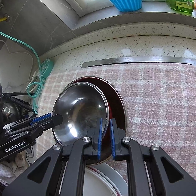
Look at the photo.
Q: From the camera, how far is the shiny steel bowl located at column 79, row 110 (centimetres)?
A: I'd say 17.6 cm.
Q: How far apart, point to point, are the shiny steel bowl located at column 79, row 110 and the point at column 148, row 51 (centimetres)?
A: approx 23.1 cm
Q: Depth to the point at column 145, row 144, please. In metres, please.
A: Approximately 0.142 m.
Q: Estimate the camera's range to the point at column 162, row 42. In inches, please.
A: 7.8 in, roughly.
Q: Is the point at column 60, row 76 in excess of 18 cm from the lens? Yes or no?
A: yes
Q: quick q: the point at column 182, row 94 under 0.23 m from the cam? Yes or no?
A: yes
